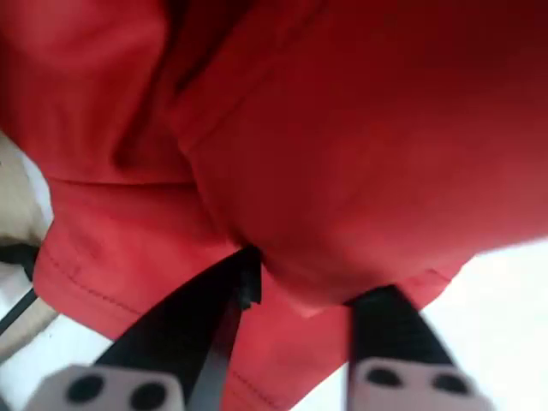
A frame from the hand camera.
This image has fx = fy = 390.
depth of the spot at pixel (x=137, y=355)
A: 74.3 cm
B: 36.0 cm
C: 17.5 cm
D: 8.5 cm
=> D
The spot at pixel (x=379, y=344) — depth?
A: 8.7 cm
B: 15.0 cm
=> A
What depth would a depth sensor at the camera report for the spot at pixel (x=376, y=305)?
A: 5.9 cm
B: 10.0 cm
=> B
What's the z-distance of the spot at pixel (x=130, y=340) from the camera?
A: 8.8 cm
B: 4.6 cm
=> A
